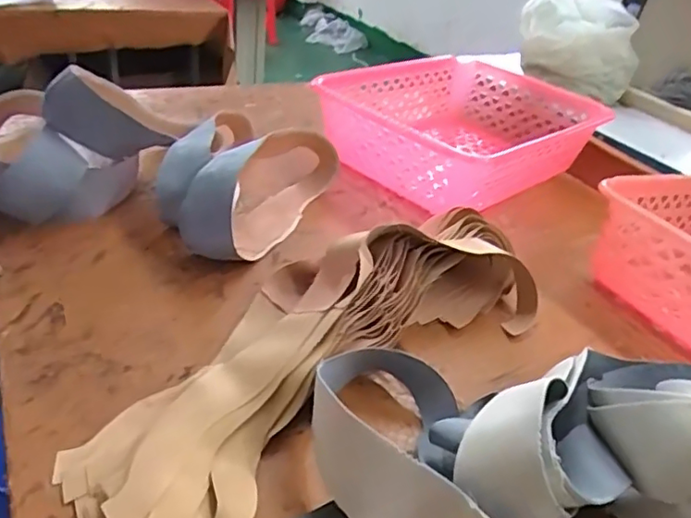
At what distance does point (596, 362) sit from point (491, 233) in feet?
0.64

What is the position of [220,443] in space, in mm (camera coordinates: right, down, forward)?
(-97, 143, 460)

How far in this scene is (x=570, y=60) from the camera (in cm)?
104.5

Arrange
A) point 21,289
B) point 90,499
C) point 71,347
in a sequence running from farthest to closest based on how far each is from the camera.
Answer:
point 21,289 → point 71,347 → point 90,499

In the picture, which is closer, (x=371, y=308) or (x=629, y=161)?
(x=371, y=308)

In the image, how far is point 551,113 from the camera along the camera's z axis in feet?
3.30

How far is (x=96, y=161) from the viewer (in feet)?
2.33

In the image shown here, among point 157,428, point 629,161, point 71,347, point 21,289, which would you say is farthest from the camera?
point 629,161

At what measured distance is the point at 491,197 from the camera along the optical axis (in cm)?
84.9

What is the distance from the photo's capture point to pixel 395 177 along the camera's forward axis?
81.6cm

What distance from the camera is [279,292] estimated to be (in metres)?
0.63

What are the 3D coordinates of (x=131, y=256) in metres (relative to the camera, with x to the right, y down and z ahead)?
(-0.239, -0.003, 0.664)

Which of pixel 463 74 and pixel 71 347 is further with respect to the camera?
pixel 463 74

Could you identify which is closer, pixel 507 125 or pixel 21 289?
pixel 21 289

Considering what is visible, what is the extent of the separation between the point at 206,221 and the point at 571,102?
0.67 m

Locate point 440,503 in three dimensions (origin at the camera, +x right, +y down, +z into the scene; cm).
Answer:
(6.2, 15.9, 38.6)

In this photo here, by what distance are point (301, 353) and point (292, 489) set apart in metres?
0.11

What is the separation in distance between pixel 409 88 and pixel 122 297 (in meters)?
0.62

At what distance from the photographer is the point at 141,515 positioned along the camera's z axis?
39.9 cm

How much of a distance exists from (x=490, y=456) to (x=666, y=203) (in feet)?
1.73

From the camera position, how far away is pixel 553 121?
1.00 metres

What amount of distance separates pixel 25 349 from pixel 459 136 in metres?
0.79

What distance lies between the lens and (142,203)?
0.75 m
